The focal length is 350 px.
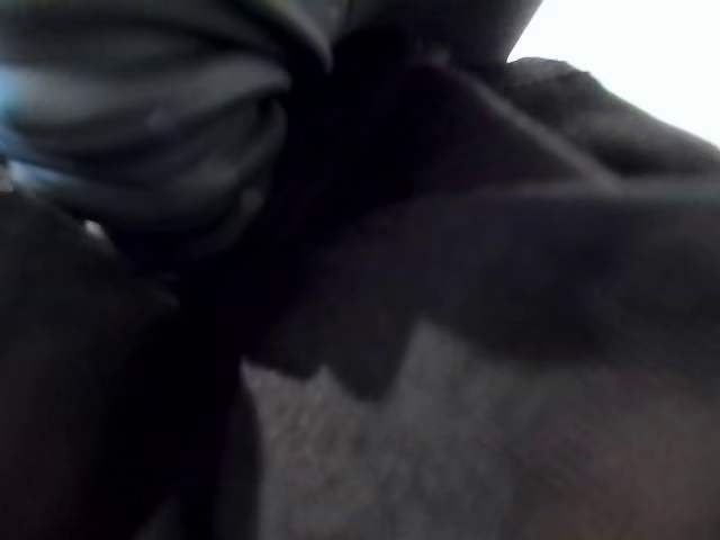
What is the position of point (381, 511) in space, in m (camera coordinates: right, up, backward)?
(0.007, -0.042, -0.066)

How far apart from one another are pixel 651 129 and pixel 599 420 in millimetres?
50

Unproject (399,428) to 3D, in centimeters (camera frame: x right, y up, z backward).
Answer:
(1.1, -2.8, -7.1)

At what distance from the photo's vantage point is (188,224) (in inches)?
2.56

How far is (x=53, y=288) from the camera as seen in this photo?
0.200 feet

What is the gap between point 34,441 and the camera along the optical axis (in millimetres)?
63

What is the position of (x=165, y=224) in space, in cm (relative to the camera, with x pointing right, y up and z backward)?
(-3.2, 1.1, -6.3)

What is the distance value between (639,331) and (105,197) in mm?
94

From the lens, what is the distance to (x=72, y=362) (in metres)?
0.064

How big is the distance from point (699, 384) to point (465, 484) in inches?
1.54

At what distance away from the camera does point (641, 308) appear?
6.3 centimetres

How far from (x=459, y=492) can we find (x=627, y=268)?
0.051 m

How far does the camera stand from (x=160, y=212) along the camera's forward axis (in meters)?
0.061

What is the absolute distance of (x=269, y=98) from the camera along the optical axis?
63 millimetres

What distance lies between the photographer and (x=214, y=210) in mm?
65

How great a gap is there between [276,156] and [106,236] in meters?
0.035

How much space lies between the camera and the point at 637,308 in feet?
0.207

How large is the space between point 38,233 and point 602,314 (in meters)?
0.102
